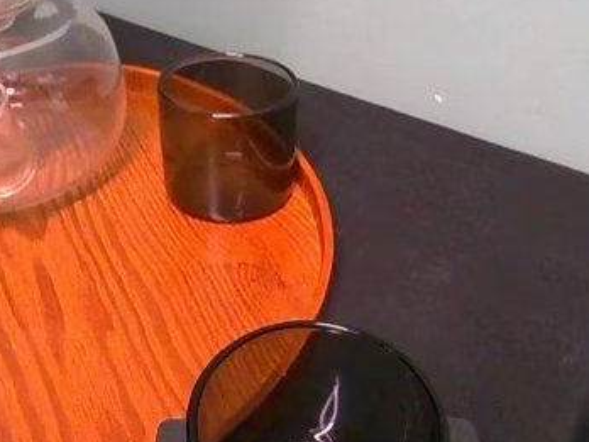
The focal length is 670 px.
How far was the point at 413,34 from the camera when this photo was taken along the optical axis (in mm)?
418

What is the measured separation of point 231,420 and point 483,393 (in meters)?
0.107

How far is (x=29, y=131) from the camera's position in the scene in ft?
0.961

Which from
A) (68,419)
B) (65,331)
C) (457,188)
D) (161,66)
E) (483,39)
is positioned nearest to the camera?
(68,419)

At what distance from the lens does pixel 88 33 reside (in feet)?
1.074

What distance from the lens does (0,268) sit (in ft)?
0.945

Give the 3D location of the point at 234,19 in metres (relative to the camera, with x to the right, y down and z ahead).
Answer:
(-0.044, -0.147, 0.491)

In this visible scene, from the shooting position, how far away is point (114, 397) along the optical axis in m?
0.235

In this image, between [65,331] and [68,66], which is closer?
[65,331]

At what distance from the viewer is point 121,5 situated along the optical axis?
21.70 inches

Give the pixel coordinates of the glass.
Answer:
[319,408]

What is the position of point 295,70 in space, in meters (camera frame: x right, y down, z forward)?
(0.000, -0.108, 0.482)

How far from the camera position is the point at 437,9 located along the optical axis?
0.402m

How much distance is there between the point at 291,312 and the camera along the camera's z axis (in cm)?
27.4

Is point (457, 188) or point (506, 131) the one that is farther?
point (506, 131)

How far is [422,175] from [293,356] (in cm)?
20.4

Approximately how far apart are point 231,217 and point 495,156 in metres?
0.169
